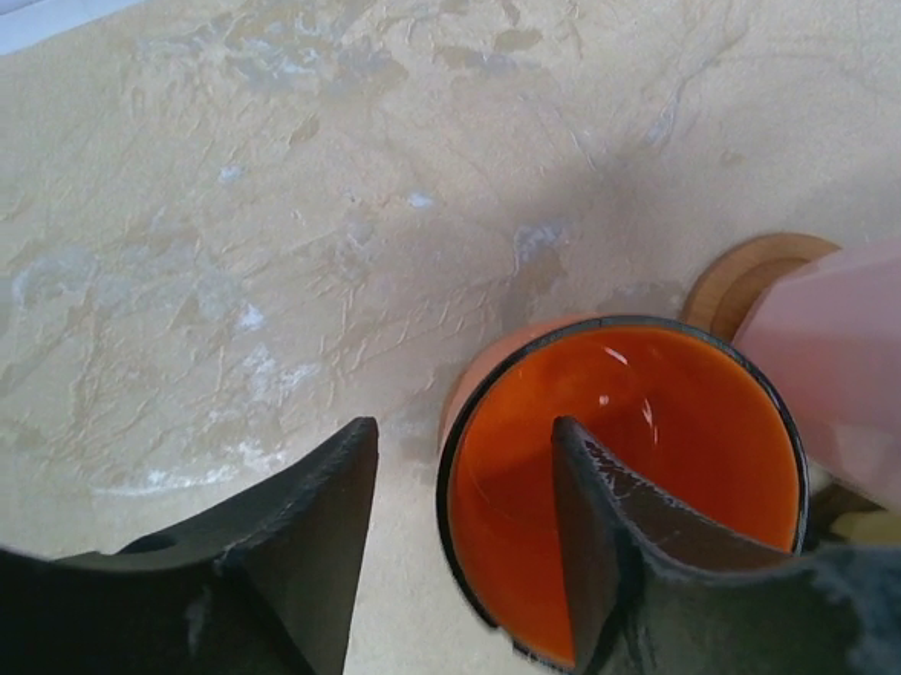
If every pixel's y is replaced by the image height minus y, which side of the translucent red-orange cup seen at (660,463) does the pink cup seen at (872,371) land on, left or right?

right

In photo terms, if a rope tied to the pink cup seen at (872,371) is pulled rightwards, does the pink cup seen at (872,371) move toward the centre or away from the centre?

away from the centre

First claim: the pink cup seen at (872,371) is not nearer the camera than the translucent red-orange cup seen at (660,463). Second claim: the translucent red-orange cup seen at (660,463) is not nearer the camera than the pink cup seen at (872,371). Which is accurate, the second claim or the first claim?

the second claim

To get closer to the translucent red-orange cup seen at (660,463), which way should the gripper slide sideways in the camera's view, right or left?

right

